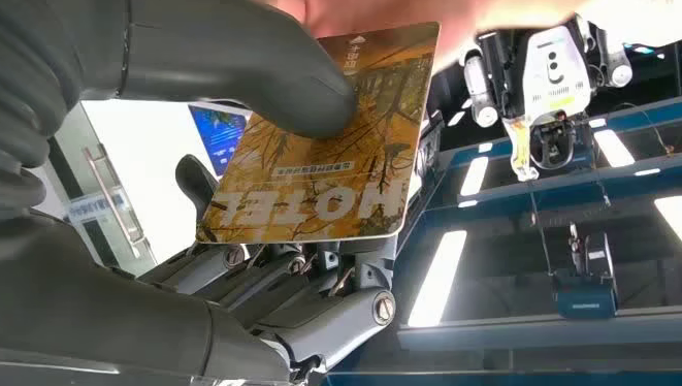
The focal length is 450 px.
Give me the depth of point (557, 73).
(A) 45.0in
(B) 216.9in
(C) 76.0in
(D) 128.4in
(C)
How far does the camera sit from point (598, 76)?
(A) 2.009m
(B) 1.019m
(A)
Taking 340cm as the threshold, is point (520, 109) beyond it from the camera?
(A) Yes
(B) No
(B)
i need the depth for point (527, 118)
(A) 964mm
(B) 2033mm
(B)
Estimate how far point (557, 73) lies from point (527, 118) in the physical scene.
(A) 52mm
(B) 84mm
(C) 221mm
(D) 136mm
(C)
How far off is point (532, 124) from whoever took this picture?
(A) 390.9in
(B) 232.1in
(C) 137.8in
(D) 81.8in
(D)
